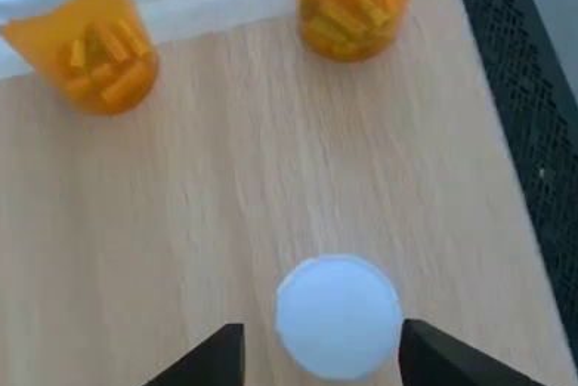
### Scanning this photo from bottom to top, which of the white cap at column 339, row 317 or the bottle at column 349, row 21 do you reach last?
the bottle

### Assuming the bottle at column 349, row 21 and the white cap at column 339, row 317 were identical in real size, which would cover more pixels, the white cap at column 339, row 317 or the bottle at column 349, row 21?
the white cap

